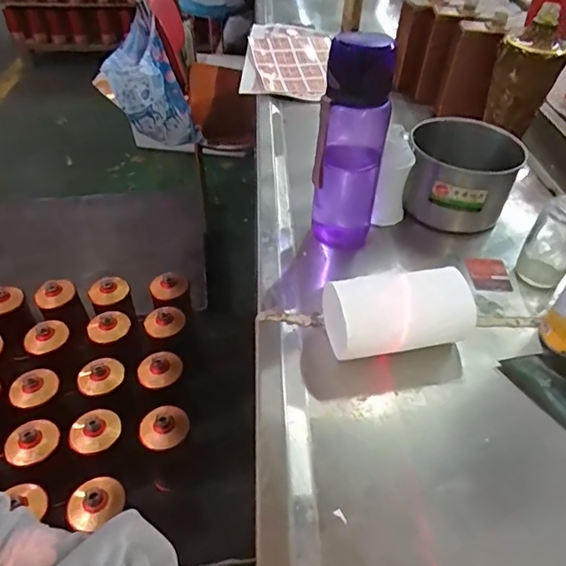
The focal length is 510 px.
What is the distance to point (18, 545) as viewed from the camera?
0.871ft

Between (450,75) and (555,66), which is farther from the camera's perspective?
(450,75)

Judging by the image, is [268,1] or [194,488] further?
[268,1]

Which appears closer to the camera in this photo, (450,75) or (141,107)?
(450,75)

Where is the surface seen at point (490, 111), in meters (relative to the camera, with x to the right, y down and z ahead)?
(0.321, -0.265, 0.783)

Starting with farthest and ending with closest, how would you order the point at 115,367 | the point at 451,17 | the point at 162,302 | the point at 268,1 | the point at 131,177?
the point at 131,177 → the point at 268,1 → the point at 162,302 → the point at 115,367 → the point at 451,17

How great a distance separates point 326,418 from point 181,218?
1.070m

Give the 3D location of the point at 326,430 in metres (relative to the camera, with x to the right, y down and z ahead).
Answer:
(0.046, 0.154, 0.531)

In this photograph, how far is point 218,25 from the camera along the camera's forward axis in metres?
2.318

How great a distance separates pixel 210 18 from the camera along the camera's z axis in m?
2.220

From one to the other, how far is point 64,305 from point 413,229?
78.6 centimetres

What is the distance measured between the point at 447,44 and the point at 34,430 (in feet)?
3.119

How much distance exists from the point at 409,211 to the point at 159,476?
0.691m

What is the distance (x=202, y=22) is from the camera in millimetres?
2222

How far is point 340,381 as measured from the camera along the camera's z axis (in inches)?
18.54

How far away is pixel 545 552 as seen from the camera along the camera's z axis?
0.472 meters

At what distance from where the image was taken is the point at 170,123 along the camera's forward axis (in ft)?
4.030

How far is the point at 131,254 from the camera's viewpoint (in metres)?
1.465

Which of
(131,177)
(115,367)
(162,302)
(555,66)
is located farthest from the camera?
(131,177)

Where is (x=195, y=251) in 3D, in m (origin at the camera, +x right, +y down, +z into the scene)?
(-0.255, -0.093, 1.479)

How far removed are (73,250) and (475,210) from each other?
3.883 feet

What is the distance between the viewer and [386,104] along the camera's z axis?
500mm

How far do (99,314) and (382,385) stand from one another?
0.759 m
